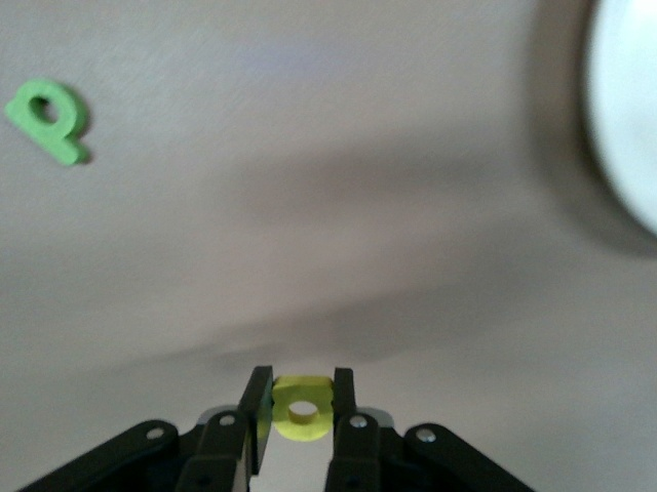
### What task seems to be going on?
The gripper seems to be picking up or moving small letter-shaped pieces.

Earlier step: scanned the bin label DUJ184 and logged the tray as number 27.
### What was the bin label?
DUJ184

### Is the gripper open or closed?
It is closed on an object.

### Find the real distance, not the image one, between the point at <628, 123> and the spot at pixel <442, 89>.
88 mm

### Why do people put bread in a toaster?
They do it to make the bread warm, brown and crisp.

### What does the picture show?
A black gripper holds a yellow piece with a hole in it above a pale surface, with a green letter-shaped piece at the upper left and part of a round, pale object at the right.

